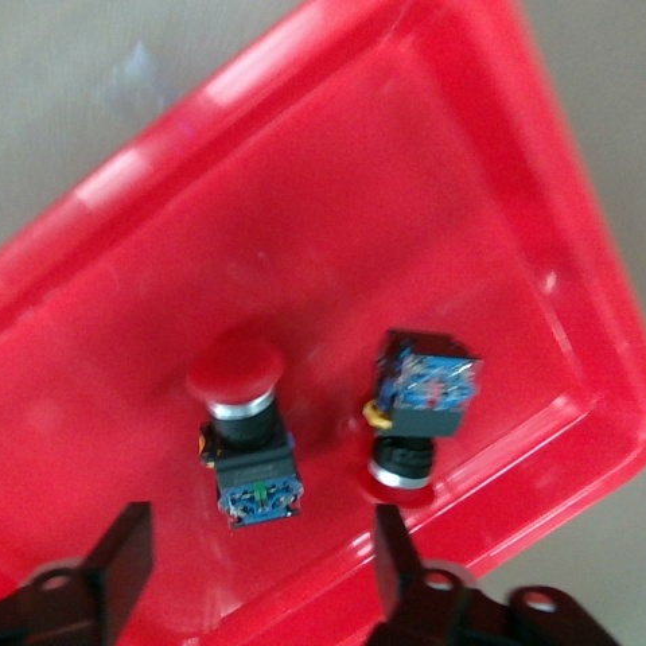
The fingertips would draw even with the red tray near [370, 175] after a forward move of 5.2 centimeters.
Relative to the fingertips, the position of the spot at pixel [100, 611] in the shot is lower.
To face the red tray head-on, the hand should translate 4.0 centimeters to the right and 11.9 centimeters up.
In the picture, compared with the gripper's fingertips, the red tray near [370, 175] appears higher.
